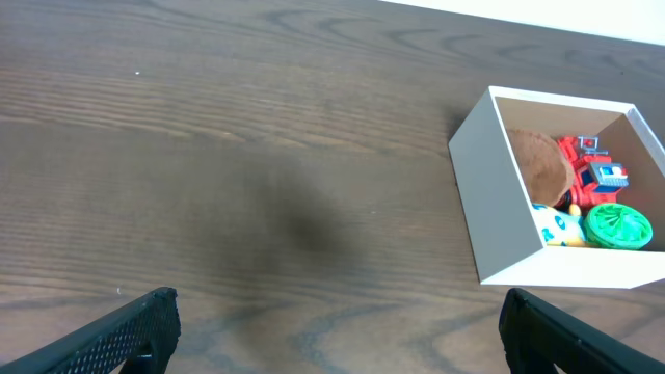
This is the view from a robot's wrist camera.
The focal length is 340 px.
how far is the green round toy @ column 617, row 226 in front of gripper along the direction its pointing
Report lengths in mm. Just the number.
209

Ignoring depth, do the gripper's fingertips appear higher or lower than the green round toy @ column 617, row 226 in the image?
Lower.

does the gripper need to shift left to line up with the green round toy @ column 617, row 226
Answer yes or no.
No.

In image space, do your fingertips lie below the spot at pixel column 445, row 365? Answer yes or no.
No.

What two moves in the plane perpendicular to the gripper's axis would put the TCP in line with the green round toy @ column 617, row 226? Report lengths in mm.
right 279 and down 107

